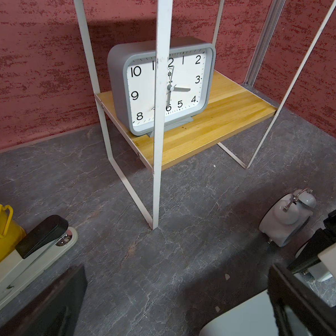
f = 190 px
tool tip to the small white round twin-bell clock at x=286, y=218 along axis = 0.17 metres
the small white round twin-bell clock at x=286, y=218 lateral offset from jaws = right: 0.18 metres
